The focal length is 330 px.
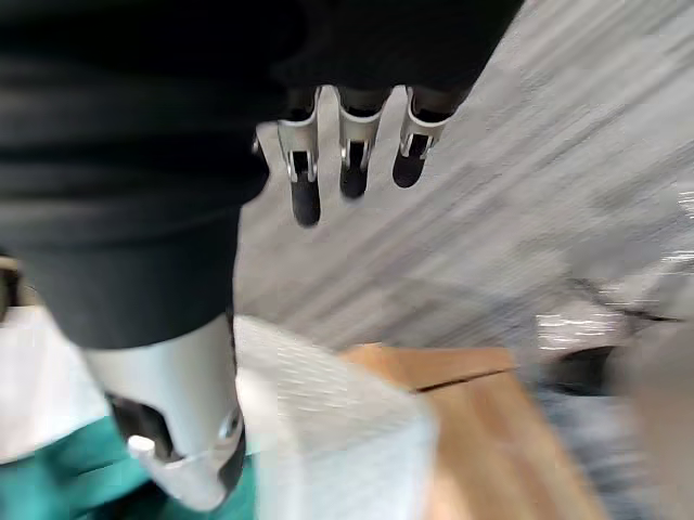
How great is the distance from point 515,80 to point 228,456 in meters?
1.07

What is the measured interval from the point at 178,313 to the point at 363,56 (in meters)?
0.06

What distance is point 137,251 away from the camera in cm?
6.0

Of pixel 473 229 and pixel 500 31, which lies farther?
pixel 473 229

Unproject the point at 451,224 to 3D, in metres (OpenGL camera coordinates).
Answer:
(0.298, 0.127, -0.860)

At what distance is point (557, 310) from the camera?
26.80 inches

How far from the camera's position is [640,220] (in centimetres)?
64.7

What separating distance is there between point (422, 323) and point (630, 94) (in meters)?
0.70

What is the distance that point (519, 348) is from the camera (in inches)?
27.70

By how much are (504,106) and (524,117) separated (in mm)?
64

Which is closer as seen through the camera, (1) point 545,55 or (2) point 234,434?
(2) point 234,434

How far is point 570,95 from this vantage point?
0.78 metres

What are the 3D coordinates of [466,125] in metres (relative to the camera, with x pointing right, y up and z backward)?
(0.352, 0.405, -0.897)

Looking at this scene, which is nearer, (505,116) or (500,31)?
(500,31)

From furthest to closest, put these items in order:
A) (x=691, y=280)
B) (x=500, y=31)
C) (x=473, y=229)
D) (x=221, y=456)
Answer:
(x=473, y=229) → (x=691, y=280) → (x=221, y=456) → (x=500, y=31)

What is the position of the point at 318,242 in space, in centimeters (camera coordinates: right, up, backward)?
(-6.7, 10.3, -109.2)

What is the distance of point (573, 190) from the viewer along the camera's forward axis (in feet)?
2.37

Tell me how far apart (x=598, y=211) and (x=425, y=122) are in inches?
30.12

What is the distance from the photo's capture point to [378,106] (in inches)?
4.76

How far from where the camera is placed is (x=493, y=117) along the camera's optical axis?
86.1cm

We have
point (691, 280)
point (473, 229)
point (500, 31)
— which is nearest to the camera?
point (500, 31)

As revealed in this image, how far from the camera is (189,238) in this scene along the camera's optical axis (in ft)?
0.21

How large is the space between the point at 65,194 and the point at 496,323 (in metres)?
0.81
